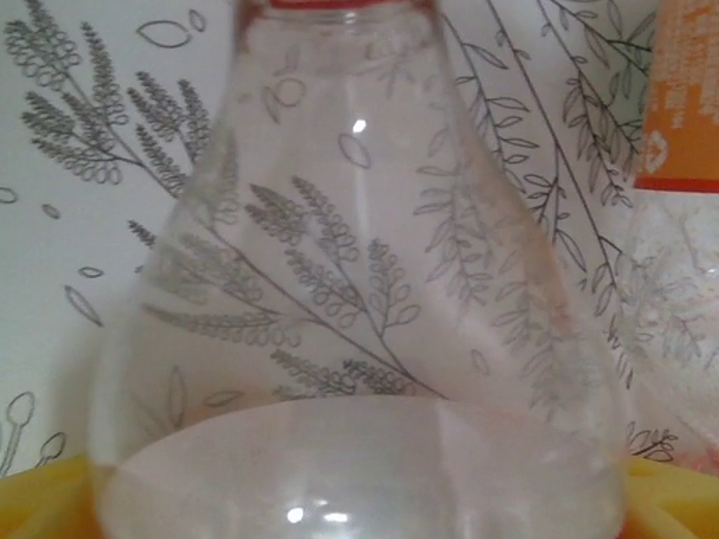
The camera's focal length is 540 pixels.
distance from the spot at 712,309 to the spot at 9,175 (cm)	13.8
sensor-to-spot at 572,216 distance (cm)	10.9
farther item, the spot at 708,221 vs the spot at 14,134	spot at 708,221
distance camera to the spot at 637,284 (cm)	11.1
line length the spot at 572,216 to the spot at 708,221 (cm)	3.0
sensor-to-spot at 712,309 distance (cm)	11.4
